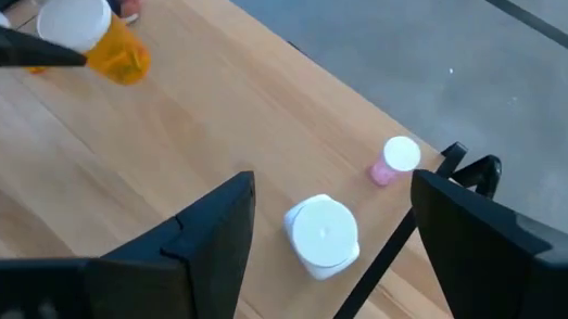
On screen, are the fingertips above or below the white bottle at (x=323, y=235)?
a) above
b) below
a
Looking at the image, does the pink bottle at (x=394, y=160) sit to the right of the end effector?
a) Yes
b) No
a
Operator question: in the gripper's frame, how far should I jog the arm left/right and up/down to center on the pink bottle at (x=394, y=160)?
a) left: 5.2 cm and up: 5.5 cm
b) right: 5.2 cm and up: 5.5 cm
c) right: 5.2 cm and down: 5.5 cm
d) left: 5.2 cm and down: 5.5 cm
c
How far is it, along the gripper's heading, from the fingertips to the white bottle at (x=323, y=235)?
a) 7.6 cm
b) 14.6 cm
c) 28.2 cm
a
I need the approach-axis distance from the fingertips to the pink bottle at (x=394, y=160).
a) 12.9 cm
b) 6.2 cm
a
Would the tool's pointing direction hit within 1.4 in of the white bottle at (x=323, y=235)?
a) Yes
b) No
b
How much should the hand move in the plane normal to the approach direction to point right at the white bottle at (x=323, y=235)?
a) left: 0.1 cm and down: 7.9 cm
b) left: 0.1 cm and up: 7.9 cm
a
